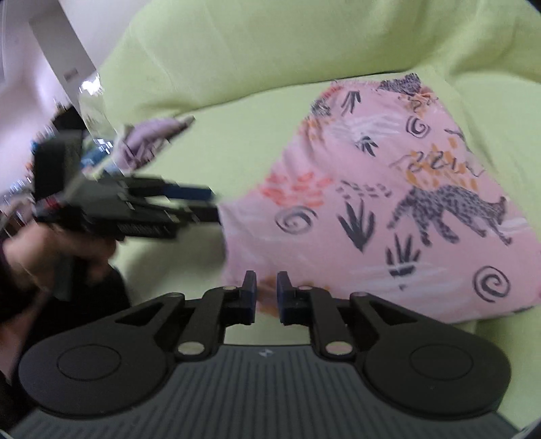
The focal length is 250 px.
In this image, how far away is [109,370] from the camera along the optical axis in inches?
1.74

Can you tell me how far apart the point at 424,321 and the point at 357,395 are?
3.9cm

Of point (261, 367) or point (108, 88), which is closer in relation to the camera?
point (261, 367)

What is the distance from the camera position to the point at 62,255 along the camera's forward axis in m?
0.212

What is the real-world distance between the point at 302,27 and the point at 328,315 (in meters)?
0.575

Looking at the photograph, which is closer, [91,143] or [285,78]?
[285,78]

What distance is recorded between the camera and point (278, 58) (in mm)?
518

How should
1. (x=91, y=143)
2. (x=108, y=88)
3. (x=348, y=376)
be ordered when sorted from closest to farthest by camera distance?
(x=348, y=376), (x=108, y=88), (x=91, y=143)

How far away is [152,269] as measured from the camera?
318 mm

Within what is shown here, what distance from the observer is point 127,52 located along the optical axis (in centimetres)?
67.0

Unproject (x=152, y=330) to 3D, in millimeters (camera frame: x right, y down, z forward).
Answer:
(-34, 32, 63)

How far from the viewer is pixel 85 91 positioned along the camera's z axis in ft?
3.342

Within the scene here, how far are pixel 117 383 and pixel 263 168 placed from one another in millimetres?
356

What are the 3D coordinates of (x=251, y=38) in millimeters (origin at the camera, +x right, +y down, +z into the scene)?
(-45, -451, 499)

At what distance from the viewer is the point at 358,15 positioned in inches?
13.70

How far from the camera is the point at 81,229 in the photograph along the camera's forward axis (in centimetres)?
21.7

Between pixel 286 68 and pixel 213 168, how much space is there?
0.325 metres

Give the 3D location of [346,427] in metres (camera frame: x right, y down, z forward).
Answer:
(0.015, 0.040, 0.035)

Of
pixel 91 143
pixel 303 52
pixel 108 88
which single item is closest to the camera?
pixel 303 52

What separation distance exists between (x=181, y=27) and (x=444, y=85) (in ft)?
2.223

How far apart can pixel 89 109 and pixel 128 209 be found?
1397mm

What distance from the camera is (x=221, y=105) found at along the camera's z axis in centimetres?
72.4
